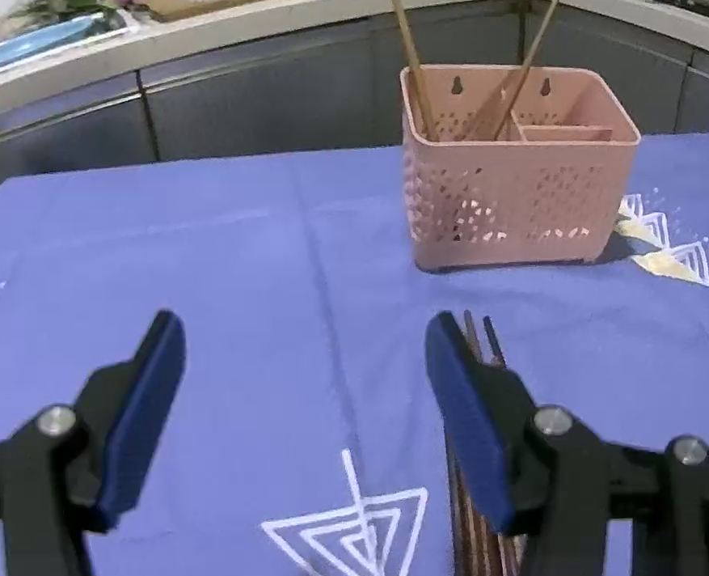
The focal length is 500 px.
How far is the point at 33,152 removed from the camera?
563 mm

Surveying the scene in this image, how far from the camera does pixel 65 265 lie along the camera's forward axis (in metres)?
0.373

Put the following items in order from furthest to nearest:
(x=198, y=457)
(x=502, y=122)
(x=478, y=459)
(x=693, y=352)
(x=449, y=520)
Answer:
(x=502, y=122) → (x=693, y=352) → (x=198, y=457) → (x=449, y=520) → (x=478, y=459)

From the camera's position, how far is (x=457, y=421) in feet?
0.326

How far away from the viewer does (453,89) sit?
1.165 feet

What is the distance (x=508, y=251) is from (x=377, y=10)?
545 mm

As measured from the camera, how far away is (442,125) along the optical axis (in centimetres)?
37.5

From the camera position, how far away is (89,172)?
1.641 feet

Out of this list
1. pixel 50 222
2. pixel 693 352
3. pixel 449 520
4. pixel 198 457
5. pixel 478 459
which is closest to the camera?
pixel 478 459

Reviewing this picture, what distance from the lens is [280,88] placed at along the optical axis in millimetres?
705

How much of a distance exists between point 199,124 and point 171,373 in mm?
650

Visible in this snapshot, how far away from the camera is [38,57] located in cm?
53.2

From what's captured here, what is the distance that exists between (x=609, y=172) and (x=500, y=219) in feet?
0.280

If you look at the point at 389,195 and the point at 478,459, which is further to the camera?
the point at 389,195

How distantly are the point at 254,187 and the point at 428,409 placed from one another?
278mm

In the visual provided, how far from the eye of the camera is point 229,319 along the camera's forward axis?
330mm

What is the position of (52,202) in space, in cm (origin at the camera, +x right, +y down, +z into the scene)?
(-31.6, -8.1, 45.1)

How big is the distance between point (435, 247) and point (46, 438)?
0.303 meters

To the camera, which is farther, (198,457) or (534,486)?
(198,457)

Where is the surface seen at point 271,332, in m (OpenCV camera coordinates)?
(-0.053, 0.030, 0.322)

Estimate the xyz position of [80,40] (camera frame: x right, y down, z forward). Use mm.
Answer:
(-406, -359, 593)

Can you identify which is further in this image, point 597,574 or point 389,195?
point 389,195

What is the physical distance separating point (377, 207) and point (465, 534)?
0.280 metres
